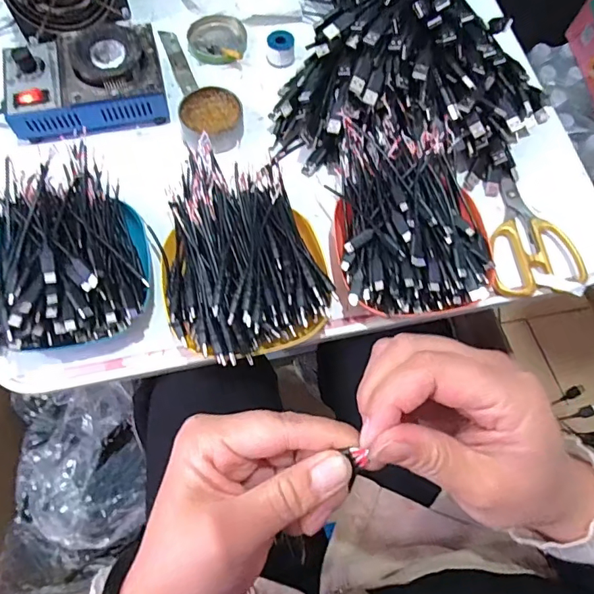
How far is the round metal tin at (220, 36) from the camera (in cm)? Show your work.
Opposite edges: (187, 39), (247, 39)
Actual size ≈ 6.9 cm
Apparent size = 247 - 187 = 60 px
Focal length ≈ 480 px
Depth = focal length · actual size / apparent size = 480 · 6.9 / 60 = 55.2 cm
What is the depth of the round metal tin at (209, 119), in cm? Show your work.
Opposite edges: (216, 86), (216, 154)
Actual size ≈ 7.0 cm
Apparent size = 154 - 86 = 68 px
Depth = focal length · actual size / apparent size = 480 · 7.0 / 68 = 49.4 cm
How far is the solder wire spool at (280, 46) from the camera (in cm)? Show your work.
Opposite edges: (280, 29), (280, 68)
Actual size ≈ 4.3 cm
Apparent size = 68 - 29 = 39 px
Depth = focal length · actual size / apparent size = 480 · 4.3 / 39 = 52.9 cm
